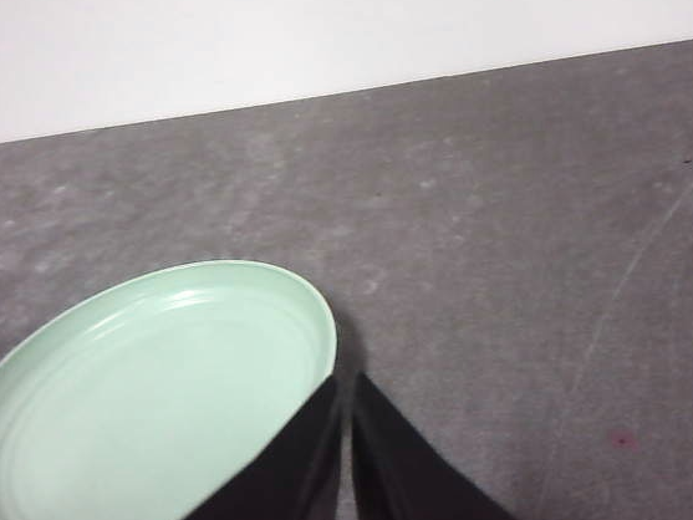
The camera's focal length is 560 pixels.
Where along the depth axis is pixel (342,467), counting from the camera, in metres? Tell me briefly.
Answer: From the lens, pixel (342,467) is about 0.249 m away.
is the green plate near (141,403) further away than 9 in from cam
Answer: Yes
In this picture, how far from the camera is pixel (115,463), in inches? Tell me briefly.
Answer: The depth of pixel (115,463) is 10.8 in.
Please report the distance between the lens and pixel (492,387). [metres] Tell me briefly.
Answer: The camera is separated from pixel (492,387) by 0.271 m.
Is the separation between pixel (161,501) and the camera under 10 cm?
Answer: No
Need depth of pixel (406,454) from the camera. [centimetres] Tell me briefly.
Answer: The distance between the lens and pixel (406,454) is 8.6 cm.
